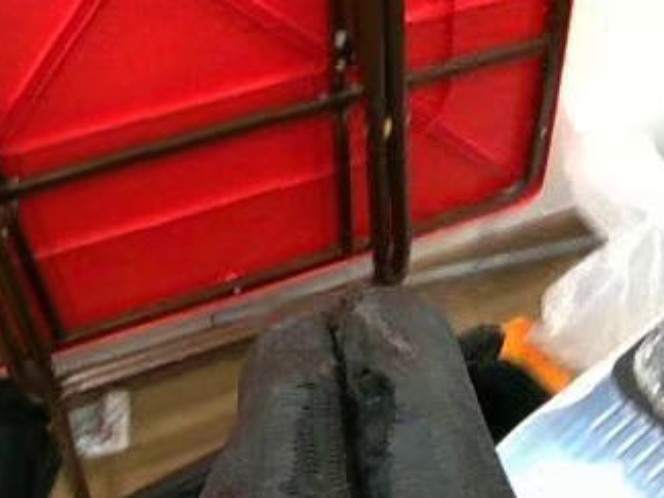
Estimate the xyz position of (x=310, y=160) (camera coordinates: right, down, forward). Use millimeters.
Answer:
(-22, -94, 876)

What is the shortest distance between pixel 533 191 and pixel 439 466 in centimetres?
100.3

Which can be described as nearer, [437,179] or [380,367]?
[380,367]

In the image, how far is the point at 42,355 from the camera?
833 mm

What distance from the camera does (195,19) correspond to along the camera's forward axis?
2.361 ft

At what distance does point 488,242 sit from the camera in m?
1.194

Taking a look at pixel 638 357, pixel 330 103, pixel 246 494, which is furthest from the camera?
pixel 330 103

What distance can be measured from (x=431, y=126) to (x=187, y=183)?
0.278 m

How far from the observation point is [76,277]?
33.86 inches

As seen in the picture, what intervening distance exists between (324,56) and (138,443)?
0.562 meters

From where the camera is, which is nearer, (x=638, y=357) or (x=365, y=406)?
(x=365, y=406)

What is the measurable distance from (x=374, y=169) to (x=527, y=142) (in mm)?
257

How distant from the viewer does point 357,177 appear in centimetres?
90.7

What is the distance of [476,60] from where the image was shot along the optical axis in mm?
880

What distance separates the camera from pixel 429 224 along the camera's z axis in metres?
1.009

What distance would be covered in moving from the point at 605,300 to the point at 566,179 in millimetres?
178

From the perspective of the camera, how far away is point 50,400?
34.07 inches

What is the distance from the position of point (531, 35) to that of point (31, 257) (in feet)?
1.873

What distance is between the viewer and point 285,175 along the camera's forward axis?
0.877 metres

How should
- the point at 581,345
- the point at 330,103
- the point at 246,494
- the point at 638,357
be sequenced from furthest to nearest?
the point at 581,345 > the point at 330,103 > the point at 638,357 > the point at 246,494

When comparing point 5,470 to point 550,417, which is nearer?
point 550,417

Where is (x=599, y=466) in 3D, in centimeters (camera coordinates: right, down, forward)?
(12.9, 10.4, 41.6)

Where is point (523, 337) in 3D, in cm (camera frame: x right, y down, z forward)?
(24.4, 11.0, 108.1)
